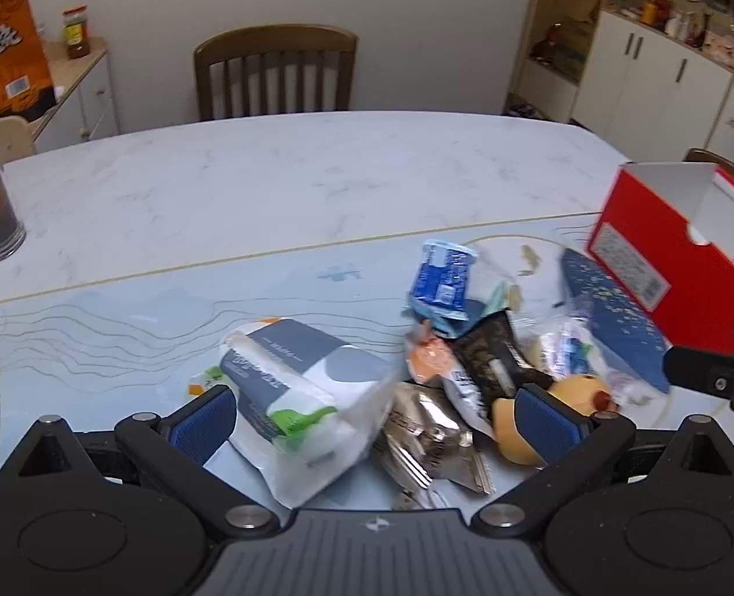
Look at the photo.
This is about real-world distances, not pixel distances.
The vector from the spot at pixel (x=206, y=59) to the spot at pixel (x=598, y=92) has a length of 231.7 centimetres.
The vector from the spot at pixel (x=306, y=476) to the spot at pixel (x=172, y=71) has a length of 115.7 centimetres.
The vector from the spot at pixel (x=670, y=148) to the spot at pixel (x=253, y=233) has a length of 233.0 centimetres.
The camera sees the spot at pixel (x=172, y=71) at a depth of 97.5 centimetres.
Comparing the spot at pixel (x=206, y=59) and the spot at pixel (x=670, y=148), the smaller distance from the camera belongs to the spot at pixel (x=206, y=59).
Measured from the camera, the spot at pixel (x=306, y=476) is 20.2 centimetres away.
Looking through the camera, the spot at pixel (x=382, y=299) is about 35.2 centimetres away.
